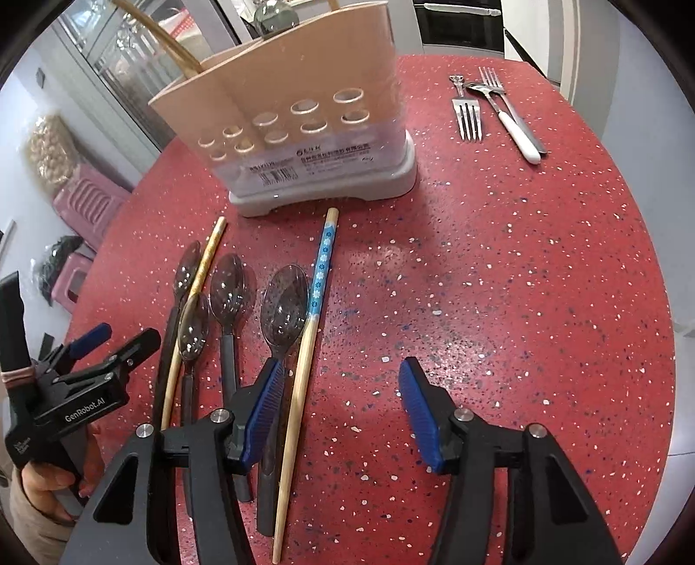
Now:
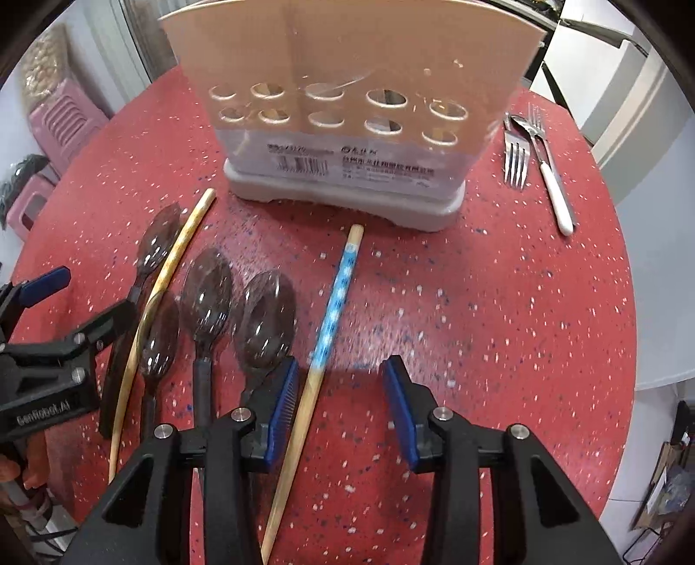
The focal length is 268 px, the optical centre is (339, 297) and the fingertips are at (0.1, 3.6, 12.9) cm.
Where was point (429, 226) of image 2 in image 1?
[391, 192]
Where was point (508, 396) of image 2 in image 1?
[504, 316]
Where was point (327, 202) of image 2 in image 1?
[308, 199]
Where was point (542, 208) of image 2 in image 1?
[506, 149]
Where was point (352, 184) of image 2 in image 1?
[317, 177]
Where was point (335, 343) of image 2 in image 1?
[325, 296]
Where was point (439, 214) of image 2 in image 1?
[391, 179]
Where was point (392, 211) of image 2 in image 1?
[356, 189]
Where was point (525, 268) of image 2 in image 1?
[496, 201]
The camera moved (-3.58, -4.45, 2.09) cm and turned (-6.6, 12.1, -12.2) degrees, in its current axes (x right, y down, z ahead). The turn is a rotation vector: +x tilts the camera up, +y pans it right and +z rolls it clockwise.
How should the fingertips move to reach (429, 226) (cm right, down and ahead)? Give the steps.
Same point in image 1: (391, 192)
Lens distortion: small
With the camera's turn undone = (391, 192) rotated by (6.6, -12.1, 12.2) degrees = (360, 166)
Parallax in x = 360 − 429 = -69 px
Pixels from centre = 360 − 339 = 21 px
Depth = (focal length × move right − pixels from centre × move ahead) / parallax = (268 × (-3.58) − 21 × 2.09) / (-69) = (-959.44 − 43.89) / (-69) = -1003.33 / (-69) = 14.5 cm
Right of the camera ≈ 5.2 cm
Down from the camera ≈ -4.1 cm
From the fingertips = (right, down, depth) − fingertips = (5.2, -4.1, 14.5) − (0.1, 3.6, 12.9) = (5.1, -7.7, 1.6) cm
Would closing now pinch that exact spot? no
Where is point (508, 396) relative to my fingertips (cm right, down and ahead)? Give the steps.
Same point in image 1: (504, 316)
Lens distortion: too large to triangulate
Estimated depth ≈ 12.0 cm
Right of the camera ≈ 9.4 cm
Down from the camera ≈ 5.5 cm
From the fingertips = (right, down, depth) − fingertips = (9.4, 5.5, 12.0) − (0.1, 3.6, 12.9) = (9.3, 1.9, -0.9) cm
Would closing now pinch that exact spot? no
